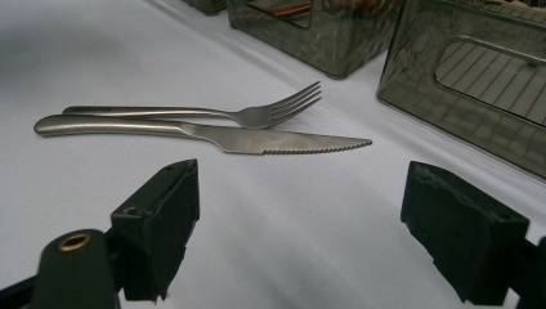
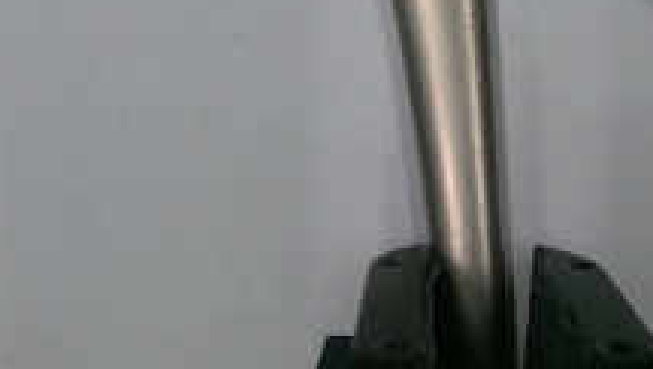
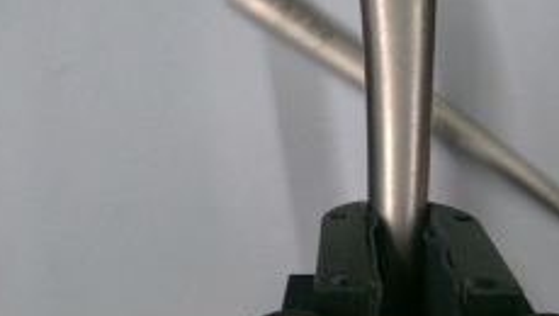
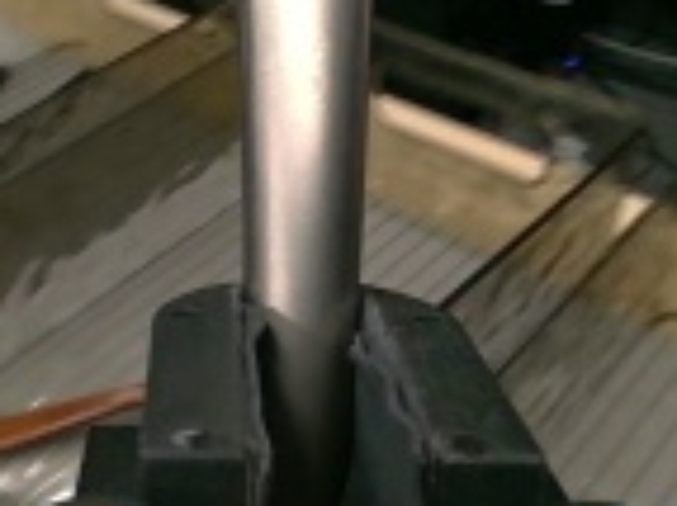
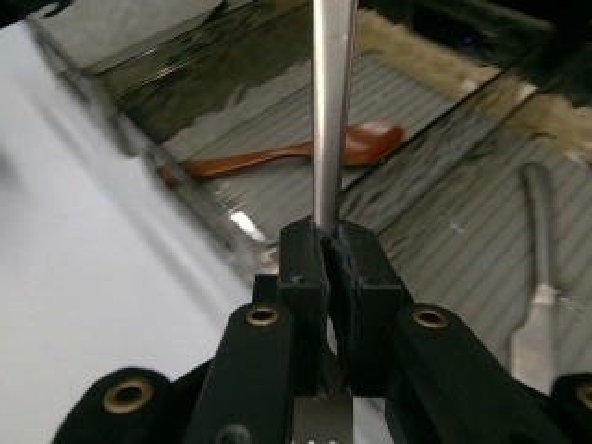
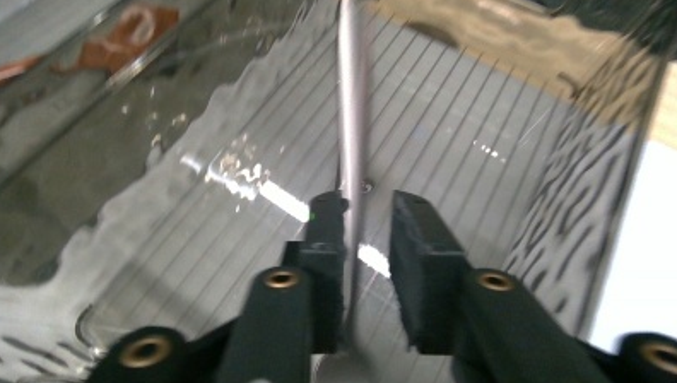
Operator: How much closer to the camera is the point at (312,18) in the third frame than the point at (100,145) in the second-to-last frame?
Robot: 17 cm
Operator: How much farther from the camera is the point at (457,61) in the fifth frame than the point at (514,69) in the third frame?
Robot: 19 cm
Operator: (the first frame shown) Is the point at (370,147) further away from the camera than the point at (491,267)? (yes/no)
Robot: Yes
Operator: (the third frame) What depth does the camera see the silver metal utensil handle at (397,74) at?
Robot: 9 cm
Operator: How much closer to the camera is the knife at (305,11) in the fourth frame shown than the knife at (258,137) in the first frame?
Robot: 10 cm
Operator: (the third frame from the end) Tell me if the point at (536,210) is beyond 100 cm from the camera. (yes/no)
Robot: No
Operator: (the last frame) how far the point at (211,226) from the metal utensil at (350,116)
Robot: 9 cm
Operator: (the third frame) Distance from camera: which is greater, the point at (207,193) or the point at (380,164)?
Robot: The point at (207,193)
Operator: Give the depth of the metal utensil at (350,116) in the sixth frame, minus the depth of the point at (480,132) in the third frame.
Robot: 6 cm
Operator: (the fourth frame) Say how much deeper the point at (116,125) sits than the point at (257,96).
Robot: 29 cm
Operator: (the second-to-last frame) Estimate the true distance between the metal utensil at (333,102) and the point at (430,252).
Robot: 20 cm
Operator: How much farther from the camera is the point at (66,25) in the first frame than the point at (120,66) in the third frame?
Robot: 15 cm
